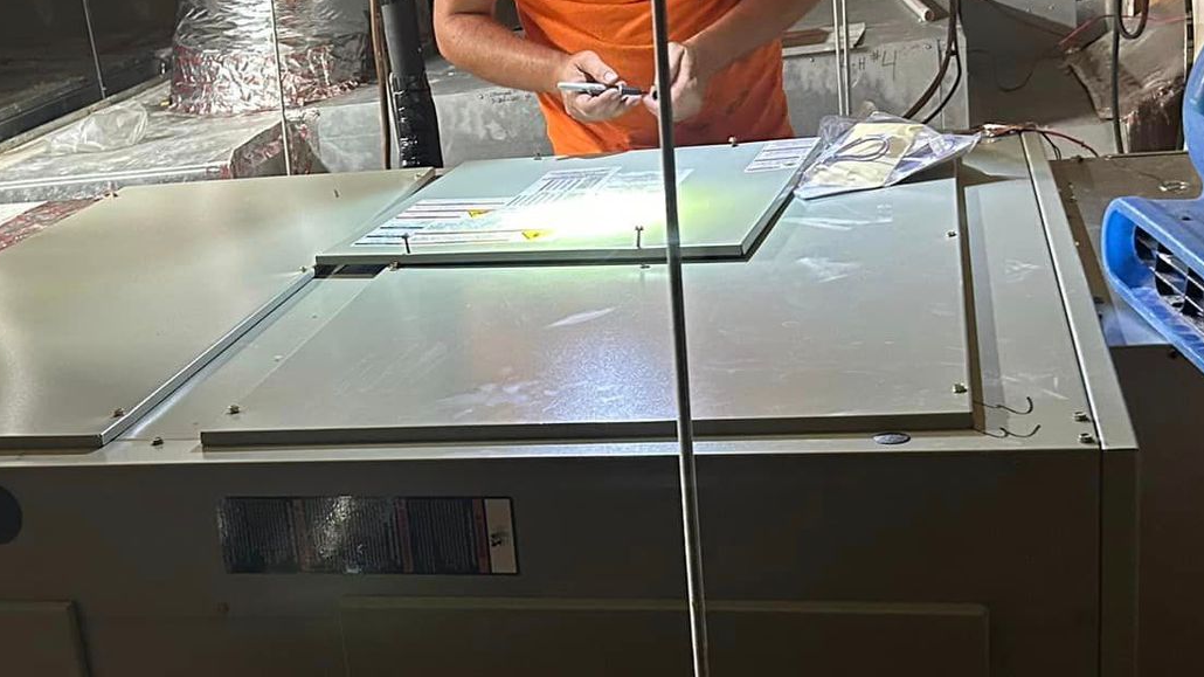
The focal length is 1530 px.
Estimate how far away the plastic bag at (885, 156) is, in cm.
147.1
